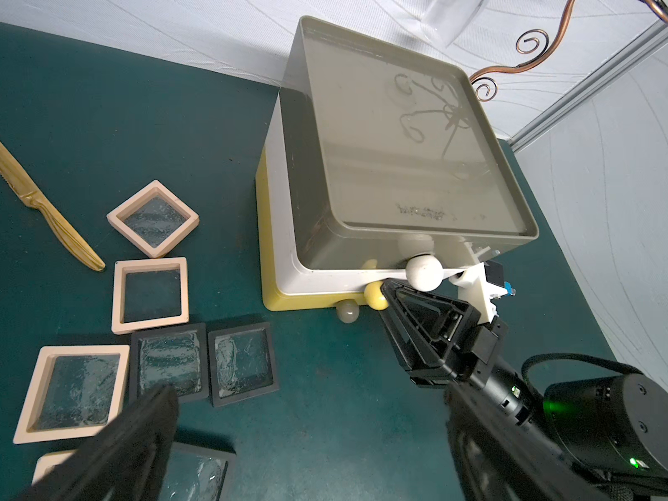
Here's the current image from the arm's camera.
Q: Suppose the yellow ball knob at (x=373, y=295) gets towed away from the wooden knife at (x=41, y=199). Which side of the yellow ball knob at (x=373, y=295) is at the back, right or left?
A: Left
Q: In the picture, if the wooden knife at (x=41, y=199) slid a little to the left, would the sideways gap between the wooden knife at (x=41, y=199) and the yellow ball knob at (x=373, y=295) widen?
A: Yes
